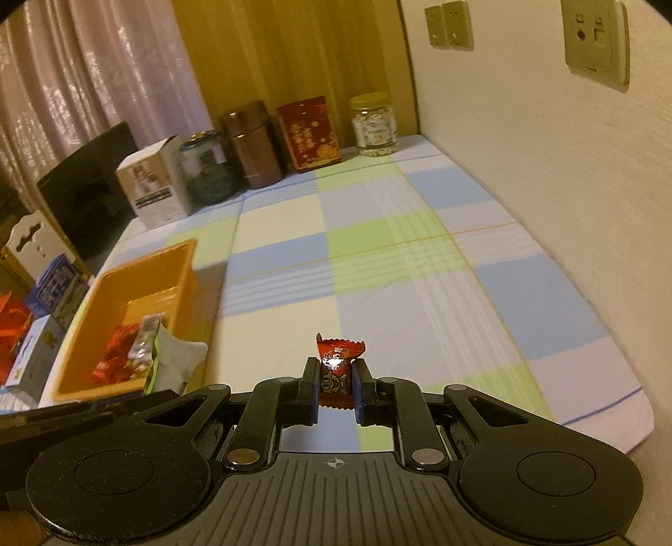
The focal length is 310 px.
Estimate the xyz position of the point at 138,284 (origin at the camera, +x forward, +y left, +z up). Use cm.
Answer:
(47.2, 33.8, 1.3)

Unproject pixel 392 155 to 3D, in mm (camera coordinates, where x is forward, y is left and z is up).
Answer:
(655, -135, 307)

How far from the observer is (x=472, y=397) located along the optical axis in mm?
81

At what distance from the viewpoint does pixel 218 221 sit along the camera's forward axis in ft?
2.03

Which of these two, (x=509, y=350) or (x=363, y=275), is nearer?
(x=509, y=350)

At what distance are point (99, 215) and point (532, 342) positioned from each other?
45.56 inches

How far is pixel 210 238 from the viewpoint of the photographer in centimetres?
57.7

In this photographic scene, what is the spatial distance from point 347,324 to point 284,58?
619 mm

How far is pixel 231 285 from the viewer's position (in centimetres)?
45.4

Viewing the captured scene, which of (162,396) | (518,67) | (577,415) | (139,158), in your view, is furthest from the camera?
(139,158)

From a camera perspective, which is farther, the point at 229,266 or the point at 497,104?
the point at 229,266

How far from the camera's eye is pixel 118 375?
13.81 inches

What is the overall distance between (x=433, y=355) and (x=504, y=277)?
0.470ft

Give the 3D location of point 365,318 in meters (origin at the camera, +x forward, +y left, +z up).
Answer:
(0.355, -0.036, -0.030)

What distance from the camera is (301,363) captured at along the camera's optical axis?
0.33 meters

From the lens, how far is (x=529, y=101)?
28.3cm

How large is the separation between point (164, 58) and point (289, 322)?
157.9cm

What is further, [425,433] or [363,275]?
[363,275]

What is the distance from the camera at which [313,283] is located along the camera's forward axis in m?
0.42

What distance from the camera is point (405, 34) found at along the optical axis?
1.777ft

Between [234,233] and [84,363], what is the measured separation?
0.35 meters

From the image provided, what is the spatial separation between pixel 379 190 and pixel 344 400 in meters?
0.49

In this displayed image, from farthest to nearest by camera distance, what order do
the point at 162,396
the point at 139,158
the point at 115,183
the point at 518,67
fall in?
the point at 115,183, the point at 139,158, the point at 518,67, the point at 162,396
